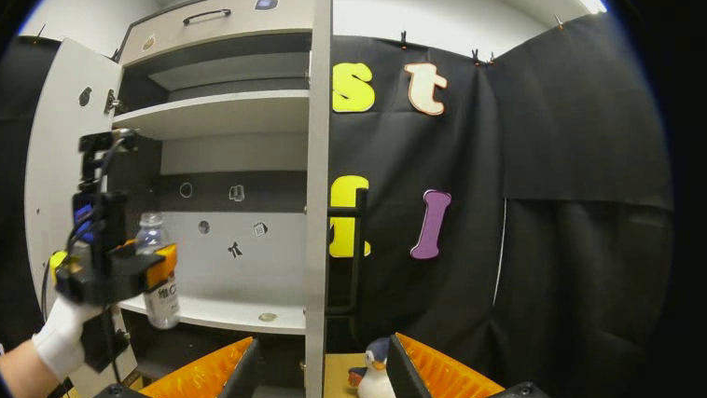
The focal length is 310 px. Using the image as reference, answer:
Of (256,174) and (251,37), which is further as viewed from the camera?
(256,174)

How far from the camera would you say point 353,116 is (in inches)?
39.28

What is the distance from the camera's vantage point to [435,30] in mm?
1206

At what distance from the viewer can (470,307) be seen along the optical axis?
43.62 inches

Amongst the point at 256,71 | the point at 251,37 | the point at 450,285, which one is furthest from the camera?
the point at 450,285

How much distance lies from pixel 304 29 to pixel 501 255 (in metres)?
1.176

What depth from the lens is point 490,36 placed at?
129.0 cm

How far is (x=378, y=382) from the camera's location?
1.800ft

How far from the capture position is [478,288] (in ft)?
3.665

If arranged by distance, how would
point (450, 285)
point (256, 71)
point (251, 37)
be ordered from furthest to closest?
point (450, 285), point (256, 71), point (251, 37)

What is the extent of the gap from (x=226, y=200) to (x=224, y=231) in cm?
8.3

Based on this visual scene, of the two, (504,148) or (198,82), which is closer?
(198,82)

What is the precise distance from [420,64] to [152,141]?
3.381ft

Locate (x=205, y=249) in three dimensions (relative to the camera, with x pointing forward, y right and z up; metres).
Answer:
(0.637, -0.354, -0.133)

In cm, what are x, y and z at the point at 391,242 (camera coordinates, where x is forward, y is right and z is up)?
(99.8, 13.1, -16.8)

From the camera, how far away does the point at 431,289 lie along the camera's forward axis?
1.070 m

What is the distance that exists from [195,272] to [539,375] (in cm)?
129.4

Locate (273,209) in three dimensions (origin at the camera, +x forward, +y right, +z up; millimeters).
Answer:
(645, -178, -25)

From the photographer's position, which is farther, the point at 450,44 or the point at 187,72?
the point at 450,44

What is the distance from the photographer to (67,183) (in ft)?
1.078

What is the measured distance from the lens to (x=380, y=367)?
0.546 m

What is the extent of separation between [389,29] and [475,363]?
177.6cm

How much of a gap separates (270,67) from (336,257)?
658mm
